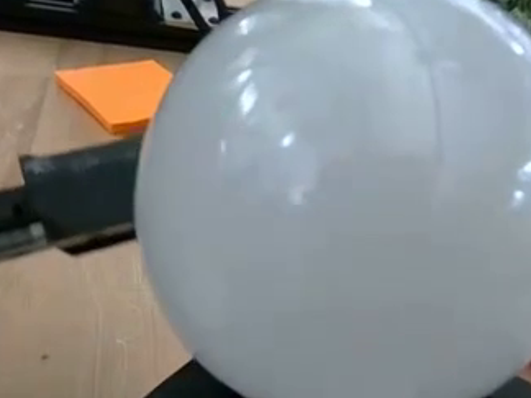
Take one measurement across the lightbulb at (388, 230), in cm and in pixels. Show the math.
Real size ≈ 5.6 cm
Edges: (204, 39), (520, 367)
Apparent size = √((520 - 204)² + (367 - 39)²) = 455 px
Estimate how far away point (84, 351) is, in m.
0.203
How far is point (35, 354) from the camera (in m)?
0.198
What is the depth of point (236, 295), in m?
0.061
